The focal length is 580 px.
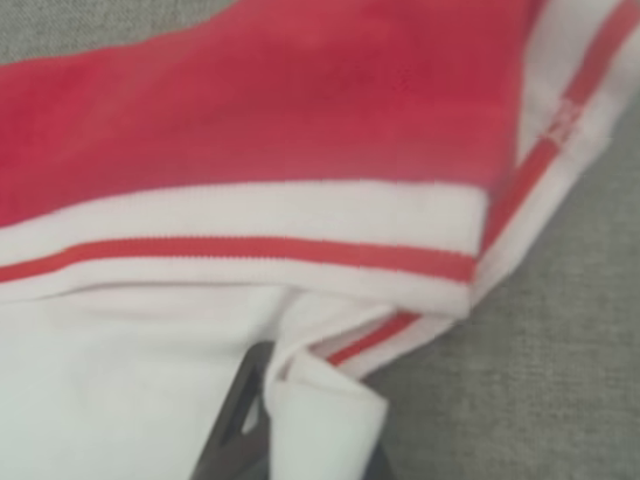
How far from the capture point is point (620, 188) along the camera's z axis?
0.096 meters

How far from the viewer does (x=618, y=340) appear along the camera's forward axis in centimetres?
8.8

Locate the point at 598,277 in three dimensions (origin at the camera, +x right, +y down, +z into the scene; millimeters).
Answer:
(43, 6, 92)

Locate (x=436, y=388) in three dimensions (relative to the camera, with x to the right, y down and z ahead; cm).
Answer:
(1.9, 2.4, 9.2)

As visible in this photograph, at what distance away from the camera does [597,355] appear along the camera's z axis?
0.088 meters

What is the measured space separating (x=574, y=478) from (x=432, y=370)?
1.01 inches

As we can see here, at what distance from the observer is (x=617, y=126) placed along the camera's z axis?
0.100m

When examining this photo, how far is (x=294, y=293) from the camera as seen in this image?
0.296 feet

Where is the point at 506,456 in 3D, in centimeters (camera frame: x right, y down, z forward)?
(2.8, 3.3, 8.7)

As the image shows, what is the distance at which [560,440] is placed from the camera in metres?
0.086

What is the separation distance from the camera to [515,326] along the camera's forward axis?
0.304ft

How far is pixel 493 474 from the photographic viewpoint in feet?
0.283

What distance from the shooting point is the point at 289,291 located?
0.297ft
